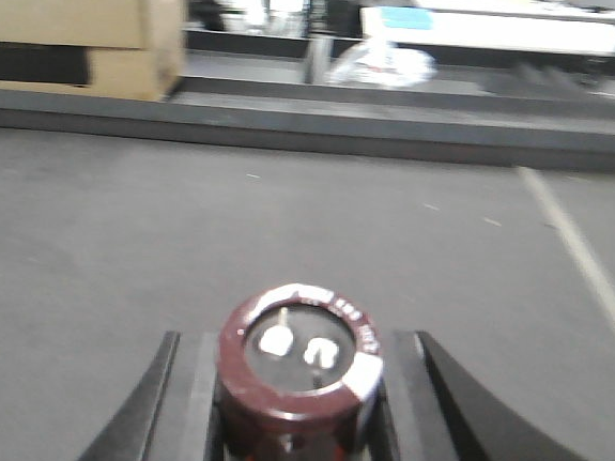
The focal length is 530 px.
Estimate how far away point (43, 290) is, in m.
0.654
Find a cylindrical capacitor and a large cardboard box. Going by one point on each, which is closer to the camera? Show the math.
Cylindrical capacitor: pixel (300, 362), depth ≈ 9.4 cm
Large cardboard box: pixel (107, 41), depth ≈ 92.3 cm
Compare the depths: 9.4 < 92.3
Answer: cylindrical capacitor
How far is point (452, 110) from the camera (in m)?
1.218
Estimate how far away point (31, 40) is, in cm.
92.1
